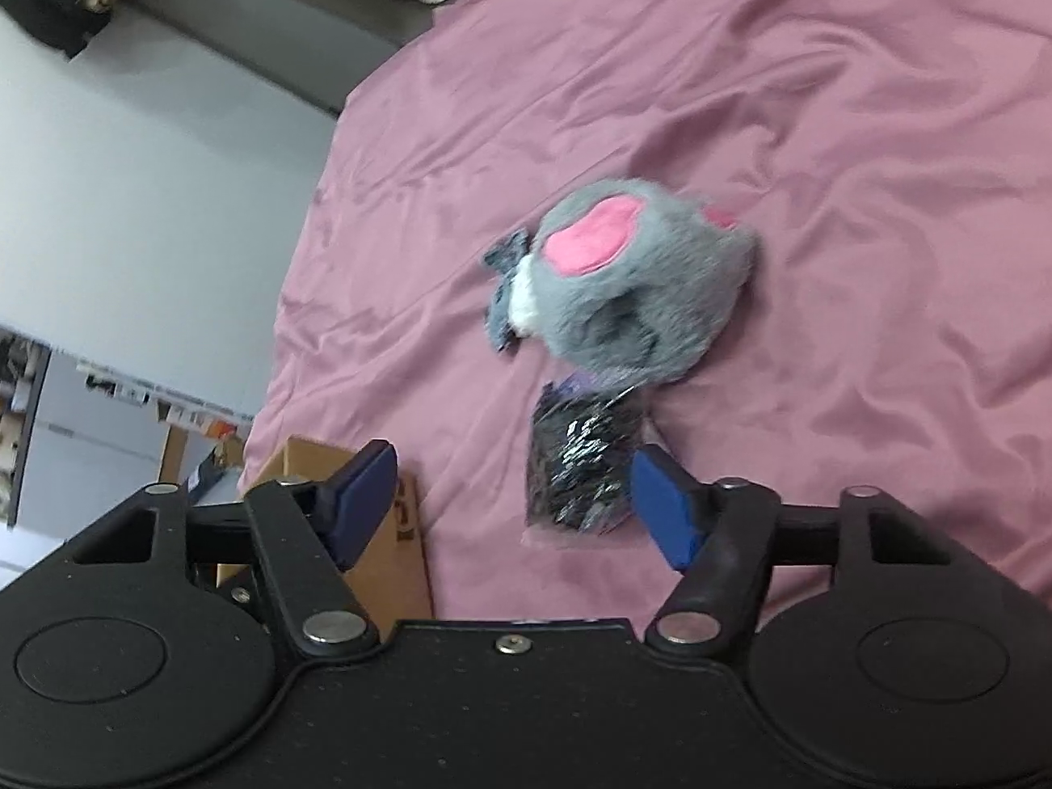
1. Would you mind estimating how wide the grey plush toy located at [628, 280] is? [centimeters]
8.1
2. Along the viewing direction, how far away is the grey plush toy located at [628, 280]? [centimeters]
21.7
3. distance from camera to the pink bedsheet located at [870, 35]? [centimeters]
22.6
